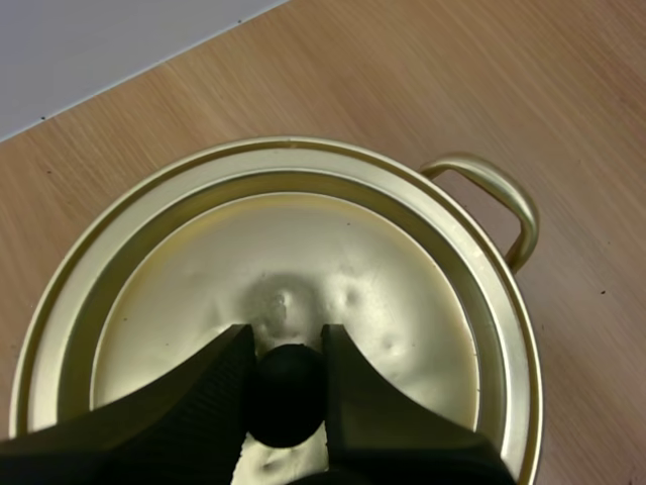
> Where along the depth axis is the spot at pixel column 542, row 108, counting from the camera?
It's 0.251 metres away.
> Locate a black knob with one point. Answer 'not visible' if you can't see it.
column 288, row 396
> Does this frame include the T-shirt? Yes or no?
no
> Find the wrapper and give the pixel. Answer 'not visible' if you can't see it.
not visible
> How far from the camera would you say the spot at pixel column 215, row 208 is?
Looks like 0.148 metres.
